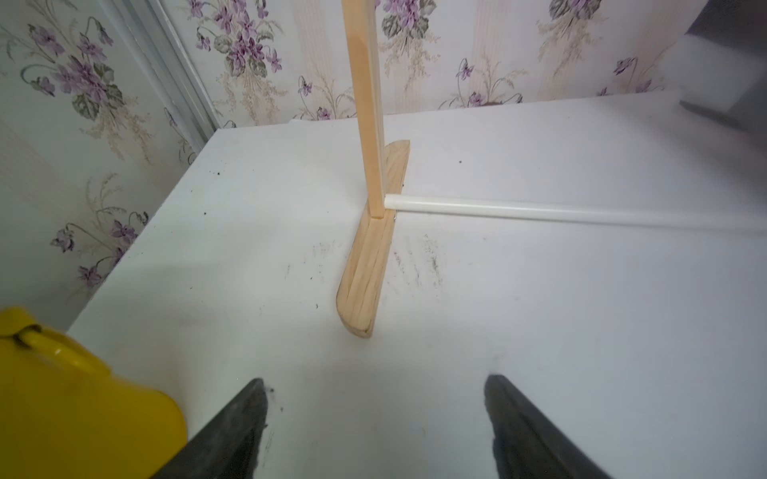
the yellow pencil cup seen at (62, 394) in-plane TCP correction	Left 4.9 inches, down 0.5 inches.
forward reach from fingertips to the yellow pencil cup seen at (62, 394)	0.2 inches.
